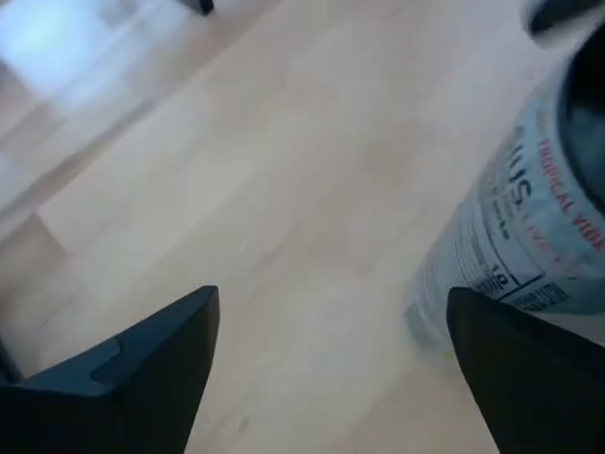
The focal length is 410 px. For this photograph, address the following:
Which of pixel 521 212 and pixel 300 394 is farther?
pixel 300 394

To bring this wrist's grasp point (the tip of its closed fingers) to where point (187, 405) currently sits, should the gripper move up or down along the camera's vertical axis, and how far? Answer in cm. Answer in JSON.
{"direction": "down", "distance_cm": 1.7}

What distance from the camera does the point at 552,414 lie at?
6.9 cm

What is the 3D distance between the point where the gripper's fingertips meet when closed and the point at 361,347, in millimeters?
109

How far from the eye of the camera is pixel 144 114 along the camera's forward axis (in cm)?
28.8

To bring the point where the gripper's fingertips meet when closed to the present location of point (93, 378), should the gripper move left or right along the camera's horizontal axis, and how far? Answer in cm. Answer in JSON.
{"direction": "left", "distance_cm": 3.9}

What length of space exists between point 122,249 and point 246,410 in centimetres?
12.3

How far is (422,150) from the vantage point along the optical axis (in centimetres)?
24.6

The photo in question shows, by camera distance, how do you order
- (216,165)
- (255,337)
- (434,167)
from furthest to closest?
(216,165) > (434,167) > (255,337)

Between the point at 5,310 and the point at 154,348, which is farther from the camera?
the point at 5,310

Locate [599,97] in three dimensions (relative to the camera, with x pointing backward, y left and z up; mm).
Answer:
(-73, -53, 23)

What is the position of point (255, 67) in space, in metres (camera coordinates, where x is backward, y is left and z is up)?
(-0.290, 0.034, 0.113)

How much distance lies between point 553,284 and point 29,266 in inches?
11.13

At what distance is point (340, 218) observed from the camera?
0.776 ft

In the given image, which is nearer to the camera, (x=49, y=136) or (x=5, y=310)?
(x=5, y=310)

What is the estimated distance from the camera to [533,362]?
0.073 meters

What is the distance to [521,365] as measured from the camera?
0.076 meters

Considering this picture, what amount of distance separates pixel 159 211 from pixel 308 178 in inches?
3.78

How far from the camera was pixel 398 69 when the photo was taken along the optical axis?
0.888 ft

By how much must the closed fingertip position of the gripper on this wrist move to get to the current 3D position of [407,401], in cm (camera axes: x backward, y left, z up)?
(-8.7, -4.3, -6.4)

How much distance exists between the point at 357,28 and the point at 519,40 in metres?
0.107

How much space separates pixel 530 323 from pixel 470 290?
0.067ft

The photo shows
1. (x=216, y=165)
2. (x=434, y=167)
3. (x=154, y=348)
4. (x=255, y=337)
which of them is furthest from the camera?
(x=216, y=165)

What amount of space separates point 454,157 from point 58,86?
0.295 m

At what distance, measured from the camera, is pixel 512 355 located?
79 millimetres

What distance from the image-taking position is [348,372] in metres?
0.205

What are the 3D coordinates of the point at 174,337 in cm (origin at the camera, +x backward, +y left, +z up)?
(-7.7, 2.4, -2.1)
